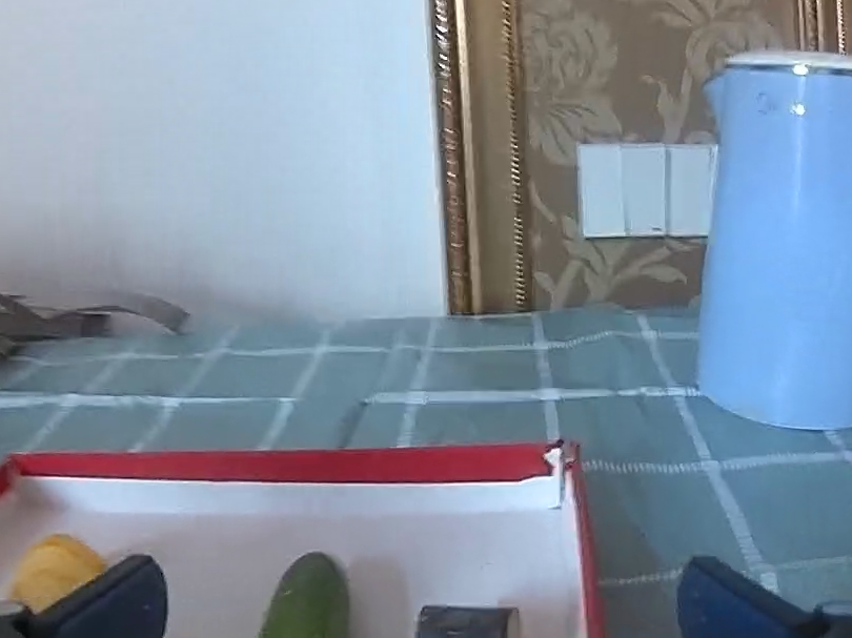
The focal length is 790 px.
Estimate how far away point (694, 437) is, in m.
0.457
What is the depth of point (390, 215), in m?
0.836
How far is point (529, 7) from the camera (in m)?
0.669
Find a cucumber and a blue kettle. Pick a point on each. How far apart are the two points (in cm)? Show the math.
Cucumber: pixel (303, 634), depth ≈ 26.9 cm
Blue kettle: pixel (812, 311), depth ≈ 43.8 cm
Offset across the image ≈ 31.1 cm
Depth offset = 43.8 - 26.9 = 16.9 cm
Straight-line distance = √(offset across the image² + depth offset²) = √(31.1² + 16.9²) = 35.4 cm
